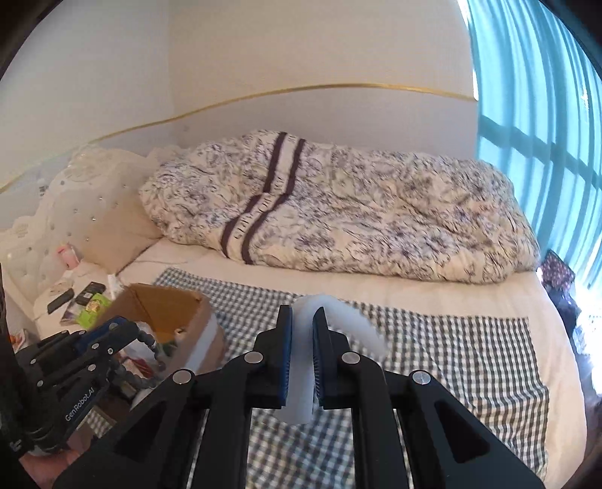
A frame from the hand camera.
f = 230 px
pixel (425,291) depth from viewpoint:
52 centimeters
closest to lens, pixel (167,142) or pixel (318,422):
pixel (318,422)
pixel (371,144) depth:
113 centimeters
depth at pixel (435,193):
66 centimeters
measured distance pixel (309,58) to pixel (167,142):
118 centimeters
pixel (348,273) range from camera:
62 centimeters
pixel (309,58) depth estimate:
97 centimeters
